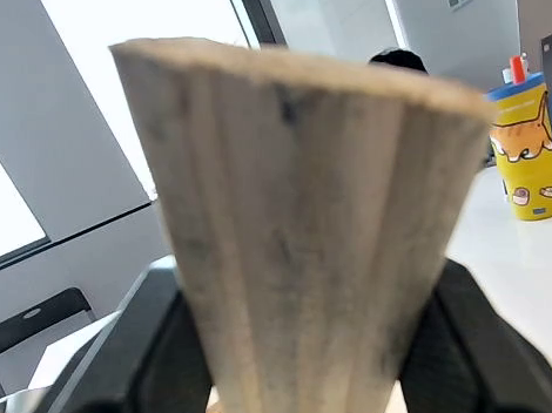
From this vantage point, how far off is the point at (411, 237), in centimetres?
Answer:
6.1 centimetres or so.
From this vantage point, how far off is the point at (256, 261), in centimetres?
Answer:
6.1 centimetres or so.
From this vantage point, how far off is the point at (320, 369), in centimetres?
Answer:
6.6 centimetres or so.
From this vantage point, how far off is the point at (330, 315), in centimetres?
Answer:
6.2 centimetres or so.
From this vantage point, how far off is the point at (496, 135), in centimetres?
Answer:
53.3 centimetres or so.
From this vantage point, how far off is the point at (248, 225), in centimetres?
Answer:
6.0 centimetres or so.
